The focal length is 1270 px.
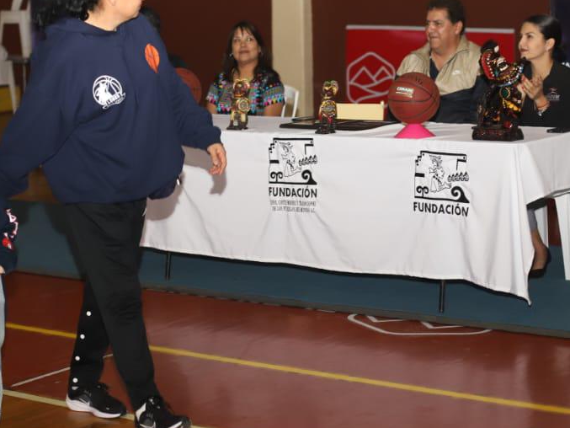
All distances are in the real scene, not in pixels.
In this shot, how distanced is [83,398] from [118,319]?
546 millimetres

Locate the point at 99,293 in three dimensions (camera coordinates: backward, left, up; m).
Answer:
(-4.27, 0.62, -0.27)

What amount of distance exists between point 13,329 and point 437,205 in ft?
6.66

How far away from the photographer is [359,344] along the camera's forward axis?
5515 millimetres

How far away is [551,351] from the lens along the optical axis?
5347mm

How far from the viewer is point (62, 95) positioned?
4.07 metres

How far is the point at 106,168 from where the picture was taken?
413 centimetres

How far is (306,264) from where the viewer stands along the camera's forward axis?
6.18 meters

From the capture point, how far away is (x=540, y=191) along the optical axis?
5.66 m

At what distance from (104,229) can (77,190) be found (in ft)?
0.52

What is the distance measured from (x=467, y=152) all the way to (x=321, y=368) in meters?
1.19

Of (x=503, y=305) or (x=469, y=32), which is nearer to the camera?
(x=503, y=305)

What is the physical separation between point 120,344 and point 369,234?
1942 mm

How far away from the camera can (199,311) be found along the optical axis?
20.0 feet

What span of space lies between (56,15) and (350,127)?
2.35 metres

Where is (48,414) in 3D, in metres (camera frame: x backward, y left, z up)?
(-4.66, 0.87, -0.74)

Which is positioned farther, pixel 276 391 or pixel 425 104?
pixel 425 104

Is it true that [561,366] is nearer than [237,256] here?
Yes

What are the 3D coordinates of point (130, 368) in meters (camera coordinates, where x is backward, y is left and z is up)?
(-4.31, 0.53, -0.53)

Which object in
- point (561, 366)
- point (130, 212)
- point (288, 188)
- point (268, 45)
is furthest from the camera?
point (268, 45)

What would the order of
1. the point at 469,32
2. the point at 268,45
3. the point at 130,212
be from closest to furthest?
the point at 130,212, the point at 469,32, the point at 268,45

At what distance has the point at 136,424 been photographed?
14.2 ft

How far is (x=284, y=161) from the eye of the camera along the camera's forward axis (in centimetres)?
615
